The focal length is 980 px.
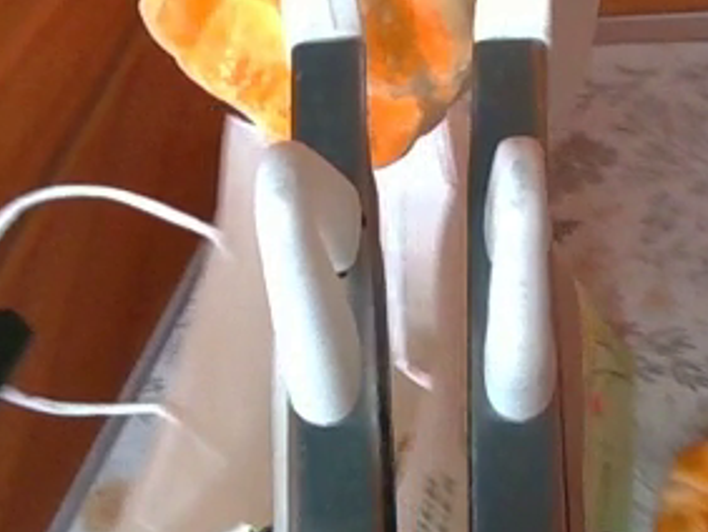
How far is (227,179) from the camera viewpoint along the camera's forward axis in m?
0.41

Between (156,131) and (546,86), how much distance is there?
2.560 ft

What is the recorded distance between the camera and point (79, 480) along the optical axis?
79.3 cm

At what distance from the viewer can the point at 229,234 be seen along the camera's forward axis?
398mm

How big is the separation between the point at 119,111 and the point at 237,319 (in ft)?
1.52

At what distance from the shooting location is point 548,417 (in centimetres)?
8.5

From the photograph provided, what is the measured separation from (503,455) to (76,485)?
0.75m

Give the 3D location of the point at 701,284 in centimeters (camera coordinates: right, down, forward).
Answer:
(20.6, 1.1, 56.8)

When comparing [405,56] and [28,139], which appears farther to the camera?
[28,139]

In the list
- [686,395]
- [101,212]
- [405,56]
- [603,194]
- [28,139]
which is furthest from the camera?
[101,212]

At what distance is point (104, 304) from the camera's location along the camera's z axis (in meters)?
0.82

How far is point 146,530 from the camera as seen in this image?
34.2cm

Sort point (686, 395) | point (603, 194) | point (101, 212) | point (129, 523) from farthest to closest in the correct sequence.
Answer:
point (101, 212) → point (603, 194) → point (686, 395) → point (129, 523)

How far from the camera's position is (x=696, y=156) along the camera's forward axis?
617mm

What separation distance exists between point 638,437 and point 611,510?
55mm

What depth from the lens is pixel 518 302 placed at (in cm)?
8.4

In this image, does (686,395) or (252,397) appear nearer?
(252,397)

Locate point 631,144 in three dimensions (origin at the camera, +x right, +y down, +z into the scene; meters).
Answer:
(0.187, -0.082, 0.650)

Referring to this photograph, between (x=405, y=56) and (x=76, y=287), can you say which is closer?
(x=405, y=56)

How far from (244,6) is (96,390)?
710 mm

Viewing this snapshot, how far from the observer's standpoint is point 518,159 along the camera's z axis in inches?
3.40

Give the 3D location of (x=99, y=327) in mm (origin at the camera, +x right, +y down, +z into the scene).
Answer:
(-210, 51, 823)

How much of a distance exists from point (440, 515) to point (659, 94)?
1.452ft
